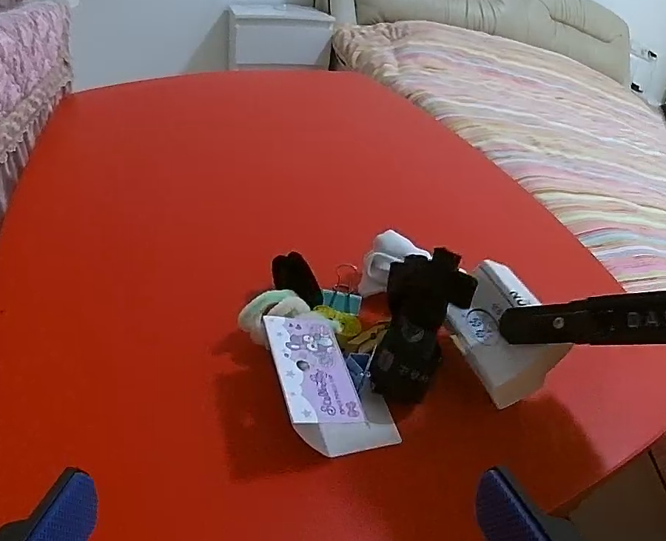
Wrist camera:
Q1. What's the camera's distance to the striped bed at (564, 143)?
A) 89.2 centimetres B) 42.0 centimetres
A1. A

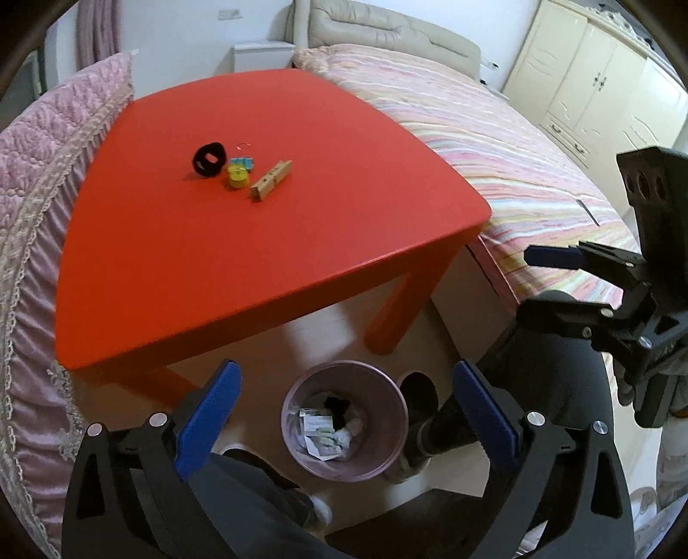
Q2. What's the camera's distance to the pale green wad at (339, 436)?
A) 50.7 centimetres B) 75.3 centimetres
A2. A

